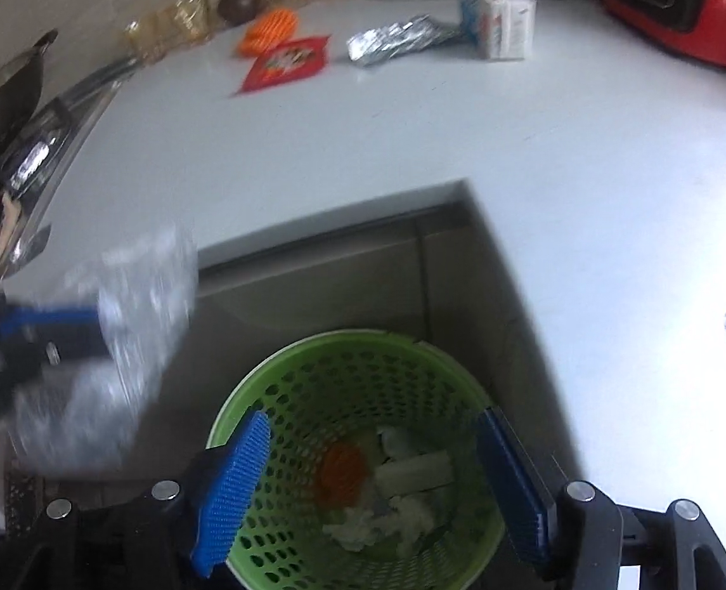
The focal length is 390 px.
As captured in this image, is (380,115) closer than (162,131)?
Yes

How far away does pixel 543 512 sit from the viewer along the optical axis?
0.06m

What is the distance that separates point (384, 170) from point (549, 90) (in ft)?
0.56

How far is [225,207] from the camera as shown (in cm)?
25.0

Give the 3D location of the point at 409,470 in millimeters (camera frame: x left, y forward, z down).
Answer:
(-61, 478, 231)

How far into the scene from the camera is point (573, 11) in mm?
384

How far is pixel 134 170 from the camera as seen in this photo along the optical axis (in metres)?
0.32

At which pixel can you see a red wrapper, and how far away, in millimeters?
(285, 63), 356 millimeters

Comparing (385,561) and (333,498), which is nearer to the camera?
(385,561)

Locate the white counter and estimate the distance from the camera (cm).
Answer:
(500, 139), 23.8 cm

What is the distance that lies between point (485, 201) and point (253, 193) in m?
0.15

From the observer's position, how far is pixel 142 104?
419 mm

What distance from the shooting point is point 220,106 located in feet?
1.13

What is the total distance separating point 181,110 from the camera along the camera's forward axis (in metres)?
0.36

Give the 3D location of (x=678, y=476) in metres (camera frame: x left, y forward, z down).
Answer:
(-0.137, 0.114, 0.077)

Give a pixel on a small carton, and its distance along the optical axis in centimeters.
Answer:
(500, 18), 26.3 centimeters

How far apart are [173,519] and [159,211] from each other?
0.851ft

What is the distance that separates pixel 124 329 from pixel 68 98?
2.619ft

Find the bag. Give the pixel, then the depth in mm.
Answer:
(120, 354), 140 mm

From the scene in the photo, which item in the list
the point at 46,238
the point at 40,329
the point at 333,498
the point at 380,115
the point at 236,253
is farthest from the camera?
the point at 333,498

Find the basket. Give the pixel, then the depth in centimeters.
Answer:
(310,367), 37.9 centimeters

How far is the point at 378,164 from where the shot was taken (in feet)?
0.79
